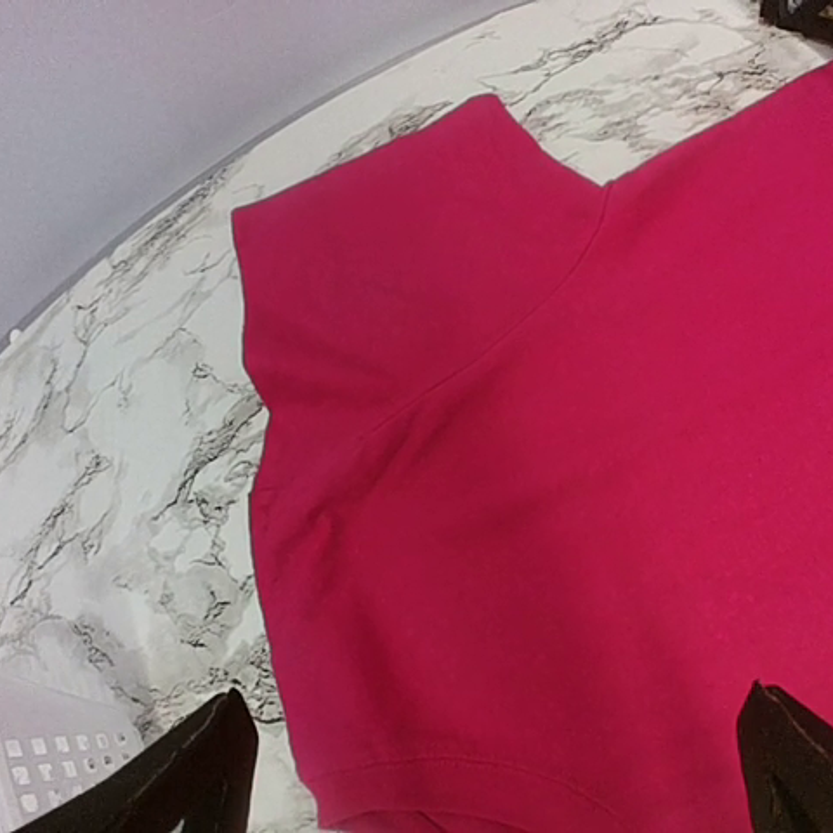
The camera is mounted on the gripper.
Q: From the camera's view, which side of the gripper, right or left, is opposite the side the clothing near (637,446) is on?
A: left
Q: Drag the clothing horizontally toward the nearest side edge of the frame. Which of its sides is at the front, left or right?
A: right
